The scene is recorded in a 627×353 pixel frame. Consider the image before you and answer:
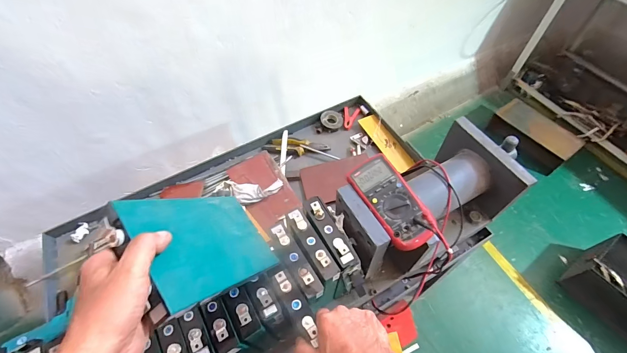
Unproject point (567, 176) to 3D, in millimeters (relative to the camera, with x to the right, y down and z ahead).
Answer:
(1375, 1, 1643)

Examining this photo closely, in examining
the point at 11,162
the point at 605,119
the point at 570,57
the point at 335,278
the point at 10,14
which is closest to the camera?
the point at 335,278

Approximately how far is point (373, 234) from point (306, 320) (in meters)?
0.174

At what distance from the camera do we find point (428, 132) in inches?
76.52

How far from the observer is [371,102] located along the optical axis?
5.734 ft

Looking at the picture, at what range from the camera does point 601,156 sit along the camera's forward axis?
1.673 meters

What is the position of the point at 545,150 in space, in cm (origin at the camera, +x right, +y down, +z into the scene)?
(123.7, -13.8, 162.2)

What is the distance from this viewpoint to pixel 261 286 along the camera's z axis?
0.464 metres

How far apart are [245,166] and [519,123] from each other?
1.541 meters

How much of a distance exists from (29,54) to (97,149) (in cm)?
44.7

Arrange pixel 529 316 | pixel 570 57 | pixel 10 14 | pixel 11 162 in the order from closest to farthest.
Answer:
pixel 10 14
pixel 11 162
pixel 529 316
pixel 570 57

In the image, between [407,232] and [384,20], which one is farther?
[384,20]

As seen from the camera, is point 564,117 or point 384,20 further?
point 564,117

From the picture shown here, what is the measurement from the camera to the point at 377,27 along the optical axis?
142.7cm

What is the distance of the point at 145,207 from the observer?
348mm

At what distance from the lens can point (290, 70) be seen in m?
1.316

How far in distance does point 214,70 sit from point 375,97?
0.921m

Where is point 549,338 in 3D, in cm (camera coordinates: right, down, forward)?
(99.1, 68.2, 127.5)

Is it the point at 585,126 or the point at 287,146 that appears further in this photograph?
the point at 585,126

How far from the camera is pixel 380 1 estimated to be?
1.324m

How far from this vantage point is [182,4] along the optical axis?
3.115 ft

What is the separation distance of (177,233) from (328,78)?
1265mm

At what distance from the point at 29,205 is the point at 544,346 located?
2.284 m
